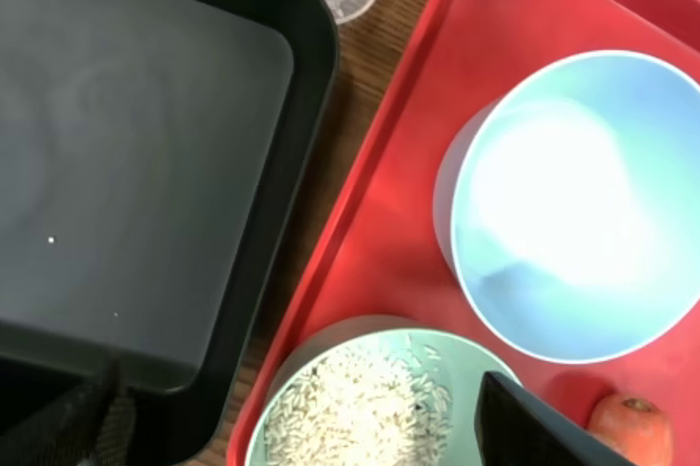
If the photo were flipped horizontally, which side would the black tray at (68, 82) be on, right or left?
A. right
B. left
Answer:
A. right
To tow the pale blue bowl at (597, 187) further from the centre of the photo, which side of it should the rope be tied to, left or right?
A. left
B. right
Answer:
B. right
